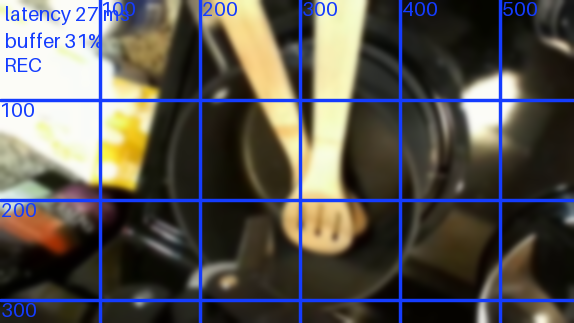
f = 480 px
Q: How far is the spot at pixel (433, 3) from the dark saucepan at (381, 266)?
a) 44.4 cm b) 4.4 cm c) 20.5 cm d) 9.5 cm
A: c) 20.5 cm
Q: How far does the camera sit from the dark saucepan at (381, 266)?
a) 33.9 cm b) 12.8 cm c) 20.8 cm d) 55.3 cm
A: a) 33.9 cm
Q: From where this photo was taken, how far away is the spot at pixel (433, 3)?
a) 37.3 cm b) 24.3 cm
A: a) 37.3 cm
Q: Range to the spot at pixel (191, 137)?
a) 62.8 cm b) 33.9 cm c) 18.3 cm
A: b) 33.9 cm
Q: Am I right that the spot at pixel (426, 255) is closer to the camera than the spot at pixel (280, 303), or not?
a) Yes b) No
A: b) No
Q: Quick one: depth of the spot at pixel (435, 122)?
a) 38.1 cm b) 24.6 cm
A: a) 38.1 cm
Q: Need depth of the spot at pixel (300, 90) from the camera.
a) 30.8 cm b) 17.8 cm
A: a) 30.8 cm
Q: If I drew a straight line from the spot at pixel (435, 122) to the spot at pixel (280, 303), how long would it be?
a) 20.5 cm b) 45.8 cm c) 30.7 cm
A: c) 30.7 cm
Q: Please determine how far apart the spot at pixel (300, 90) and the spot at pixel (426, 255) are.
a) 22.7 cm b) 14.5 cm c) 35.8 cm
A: a) 22.7 cm
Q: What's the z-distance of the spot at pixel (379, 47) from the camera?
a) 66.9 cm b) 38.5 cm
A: b) 38.5 cm
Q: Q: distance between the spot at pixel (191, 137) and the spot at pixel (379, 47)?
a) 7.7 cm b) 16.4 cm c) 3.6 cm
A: b) 16.4 cm
